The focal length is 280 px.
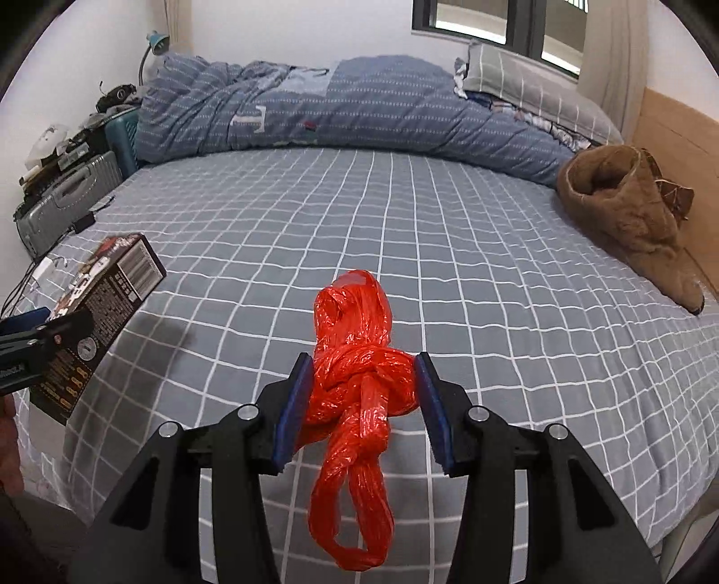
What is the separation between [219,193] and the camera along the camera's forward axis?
20.16 inches

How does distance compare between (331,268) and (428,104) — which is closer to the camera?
(331,268)

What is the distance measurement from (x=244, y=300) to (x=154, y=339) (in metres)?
0.12

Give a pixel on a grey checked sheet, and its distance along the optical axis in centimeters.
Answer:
[404, 234], 40.9 centimeters

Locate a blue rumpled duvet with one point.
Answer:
(359, 112)

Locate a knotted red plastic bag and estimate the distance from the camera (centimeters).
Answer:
[359, 382], 10.7 centimeters

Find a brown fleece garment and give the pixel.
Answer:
(629,215)

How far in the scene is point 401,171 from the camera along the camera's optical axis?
24.68 inches

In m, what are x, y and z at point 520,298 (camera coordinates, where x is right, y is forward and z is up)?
(0.195, 0.312, -0.008)

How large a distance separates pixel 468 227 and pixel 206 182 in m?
0.61

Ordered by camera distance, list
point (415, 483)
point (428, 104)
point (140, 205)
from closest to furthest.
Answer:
point (415, 483), point (140, 205), point (428, 104)

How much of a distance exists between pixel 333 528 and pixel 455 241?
1.316 feet

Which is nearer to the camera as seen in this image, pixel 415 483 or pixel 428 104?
pixel 415 483

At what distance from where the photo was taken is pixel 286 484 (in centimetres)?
16.0

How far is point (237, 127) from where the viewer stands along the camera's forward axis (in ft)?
2.23

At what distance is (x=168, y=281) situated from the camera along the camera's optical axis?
0.993 feet

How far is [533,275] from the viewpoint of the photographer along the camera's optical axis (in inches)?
13.93

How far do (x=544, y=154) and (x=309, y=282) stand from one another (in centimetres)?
78.9

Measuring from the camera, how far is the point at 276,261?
0.34m

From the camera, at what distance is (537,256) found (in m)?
0.40

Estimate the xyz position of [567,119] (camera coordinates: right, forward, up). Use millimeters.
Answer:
(659, 588, 568)
